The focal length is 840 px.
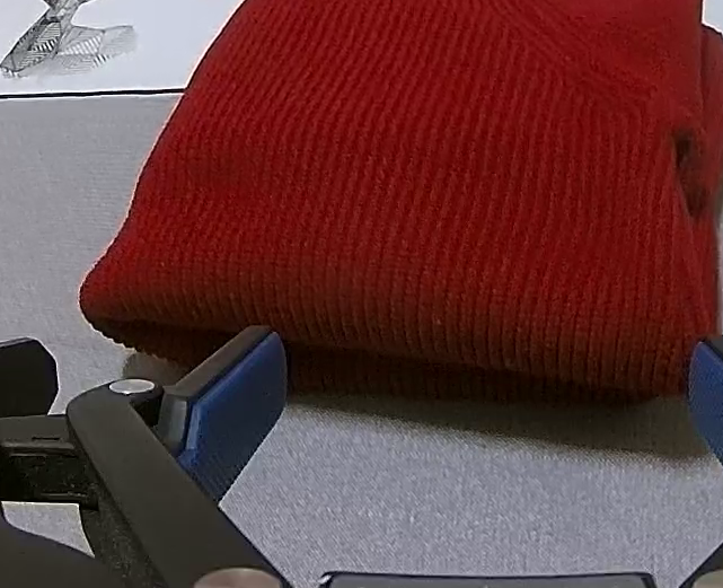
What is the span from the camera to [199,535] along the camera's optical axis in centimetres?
7.0

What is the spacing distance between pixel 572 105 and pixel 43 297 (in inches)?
11.44

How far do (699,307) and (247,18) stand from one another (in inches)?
11.01

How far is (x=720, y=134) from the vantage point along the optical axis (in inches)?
15.44

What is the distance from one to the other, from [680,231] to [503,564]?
136mm

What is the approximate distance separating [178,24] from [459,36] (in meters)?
0.299

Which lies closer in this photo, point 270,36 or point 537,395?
point 537,395

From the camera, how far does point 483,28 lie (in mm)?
374

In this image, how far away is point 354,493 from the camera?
0.328 m

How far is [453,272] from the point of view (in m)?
0.290

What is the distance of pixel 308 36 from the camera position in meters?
0.390

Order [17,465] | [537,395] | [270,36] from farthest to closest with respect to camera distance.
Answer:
[270,36], [537,395], [17,465]

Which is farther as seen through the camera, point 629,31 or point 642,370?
point 629,31

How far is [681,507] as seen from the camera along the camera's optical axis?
0.291 metres

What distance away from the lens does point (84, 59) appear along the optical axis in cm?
59.3

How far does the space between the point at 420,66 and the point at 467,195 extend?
85 mm

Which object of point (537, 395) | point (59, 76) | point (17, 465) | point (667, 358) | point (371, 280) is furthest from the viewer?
point (59, 76)

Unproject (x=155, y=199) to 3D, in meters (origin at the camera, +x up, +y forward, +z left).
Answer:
(0.038, 0.356, 0.089)

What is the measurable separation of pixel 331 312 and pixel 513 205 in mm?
76

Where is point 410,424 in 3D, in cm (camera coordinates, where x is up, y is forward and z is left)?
(-5.4, 34.3, -1.9)

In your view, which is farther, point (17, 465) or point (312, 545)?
point (312, 545)

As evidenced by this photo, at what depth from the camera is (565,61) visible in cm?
34.7

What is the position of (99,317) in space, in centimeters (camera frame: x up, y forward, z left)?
(-1.3, 35.3, 11.3)
